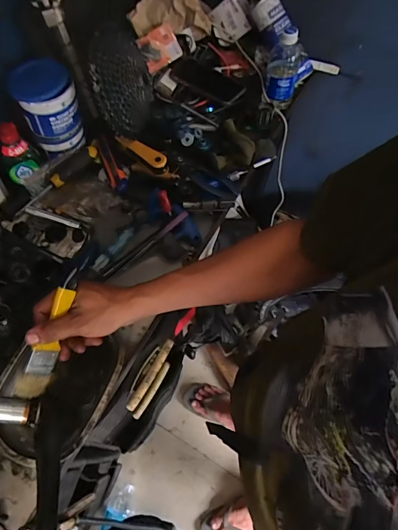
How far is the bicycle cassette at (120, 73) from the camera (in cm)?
65.1
